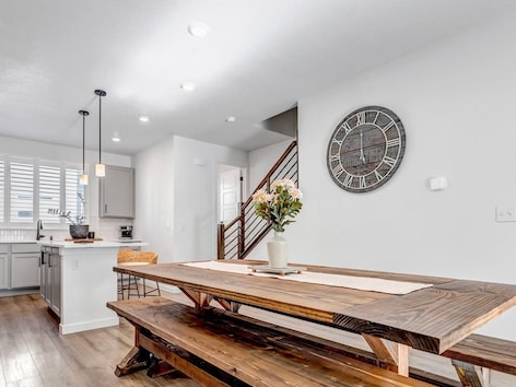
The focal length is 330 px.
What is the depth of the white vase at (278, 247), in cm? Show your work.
Edges: (276, 231), (278, 269)
Real span: about 24.3 cm
Apparent span = sqrt((278 - 276)^2 + (269 - 231)^2) = 38 px
Depth = focal length * real span / apparent span = 330 * 24.3 / 38 = 211.0 cm
